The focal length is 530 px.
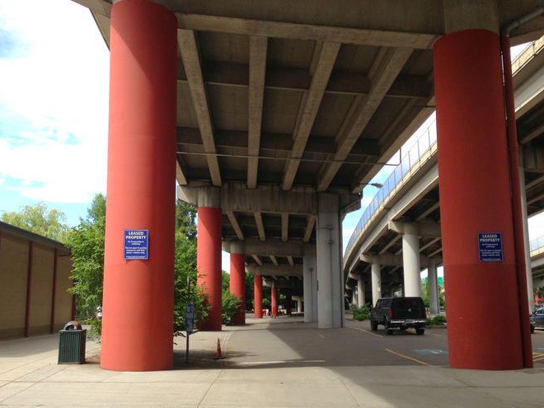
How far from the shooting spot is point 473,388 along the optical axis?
10.0 metres

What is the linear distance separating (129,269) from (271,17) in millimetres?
7721

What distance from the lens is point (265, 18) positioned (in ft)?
47.1

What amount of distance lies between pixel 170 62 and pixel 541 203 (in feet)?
137

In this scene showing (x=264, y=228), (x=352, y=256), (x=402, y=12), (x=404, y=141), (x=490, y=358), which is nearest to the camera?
(x=490, y=358)

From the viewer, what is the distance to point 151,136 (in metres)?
12.5

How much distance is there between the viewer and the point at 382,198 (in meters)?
46.2

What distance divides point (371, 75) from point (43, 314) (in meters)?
19.1

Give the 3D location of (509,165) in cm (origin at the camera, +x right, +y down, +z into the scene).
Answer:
(609, -99, 1343)

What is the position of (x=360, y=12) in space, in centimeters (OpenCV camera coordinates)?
(248, -534, 1470)

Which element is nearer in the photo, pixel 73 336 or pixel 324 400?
pixel 324 400

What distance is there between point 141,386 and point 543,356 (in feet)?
40.3

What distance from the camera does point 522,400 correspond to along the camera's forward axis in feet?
29.2

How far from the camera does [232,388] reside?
9.80 m

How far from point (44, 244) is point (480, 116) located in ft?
67.7

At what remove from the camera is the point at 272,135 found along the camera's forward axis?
28470mm

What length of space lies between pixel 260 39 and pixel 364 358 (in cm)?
1056

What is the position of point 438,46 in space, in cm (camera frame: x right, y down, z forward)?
(454, -430, 1437)

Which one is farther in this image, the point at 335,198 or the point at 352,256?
the point at 352,256

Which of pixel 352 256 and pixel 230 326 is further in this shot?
pixel 352 256

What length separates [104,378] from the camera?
1062 centimetres

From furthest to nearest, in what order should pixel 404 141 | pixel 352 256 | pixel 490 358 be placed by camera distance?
pixel 352 256, pixel 404 141, pixel 490 358

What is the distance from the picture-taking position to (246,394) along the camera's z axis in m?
9.36
